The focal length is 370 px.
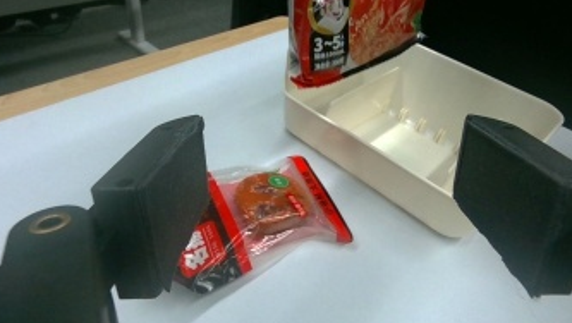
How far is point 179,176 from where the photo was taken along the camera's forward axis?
86 millimetres

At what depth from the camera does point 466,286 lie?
0.28 meters

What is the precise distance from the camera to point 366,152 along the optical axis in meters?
0.32

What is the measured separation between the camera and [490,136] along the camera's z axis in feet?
0.29

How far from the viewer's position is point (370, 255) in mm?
294

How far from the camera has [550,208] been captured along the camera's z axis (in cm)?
7.0

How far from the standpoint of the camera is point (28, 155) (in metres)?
0.34

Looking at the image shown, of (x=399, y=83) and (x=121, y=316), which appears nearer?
(x=121, y=316)

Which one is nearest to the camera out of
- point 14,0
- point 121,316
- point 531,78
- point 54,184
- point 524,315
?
point 121,316

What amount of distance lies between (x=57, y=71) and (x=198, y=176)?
188.0 cm

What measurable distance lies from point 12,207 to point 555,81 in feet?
2.12

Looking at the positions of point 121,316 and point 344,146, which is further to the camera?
point 344,146

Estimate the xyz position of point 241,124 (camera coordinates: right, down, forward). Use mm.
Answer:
(-48, -40, 406)

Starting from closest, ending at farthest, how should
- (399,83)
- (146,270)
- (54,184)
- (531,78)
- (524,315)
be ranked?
(146,270)
(524,315)
(54,184)
(399,83)
(531,78)

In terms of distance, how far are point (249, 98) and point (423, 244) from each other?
0.26m

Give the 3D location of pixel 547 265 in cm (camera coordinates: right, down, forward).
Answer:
(5.4, 2.2, 7.4)

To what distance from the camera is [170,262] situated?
0.08m

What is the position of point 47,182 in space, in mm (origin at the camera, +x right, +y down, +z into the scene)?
(-196, 18, 318)

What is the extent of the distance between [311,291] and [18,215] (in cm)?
22.7

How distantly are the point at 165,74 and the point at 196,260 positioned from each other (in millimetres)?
282

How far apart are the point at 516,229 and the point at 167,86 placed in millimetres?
425

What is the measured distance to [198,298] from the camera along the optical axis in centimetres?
25.6

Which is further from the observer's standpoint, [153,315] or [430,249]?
[430,249]
